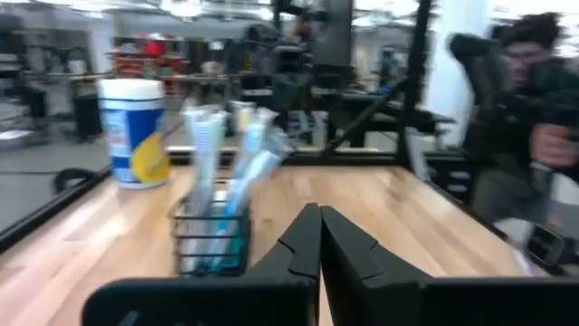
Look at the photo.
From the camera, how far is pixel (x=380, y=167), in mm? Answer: Estimated at 933 mm.
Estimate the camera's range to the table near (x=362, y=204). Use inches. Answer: It's roughly 26.6 in from the lens.
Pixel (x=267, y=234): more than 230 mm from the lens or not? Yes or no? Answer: yes
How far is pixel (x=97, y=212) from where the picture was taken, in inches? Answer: 23.5 in or so.
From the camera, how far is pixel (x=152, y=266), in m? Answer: 0.443 m.
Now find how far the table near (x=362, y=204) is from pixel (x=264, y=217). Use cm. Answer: Best guess: 23.1 cm.
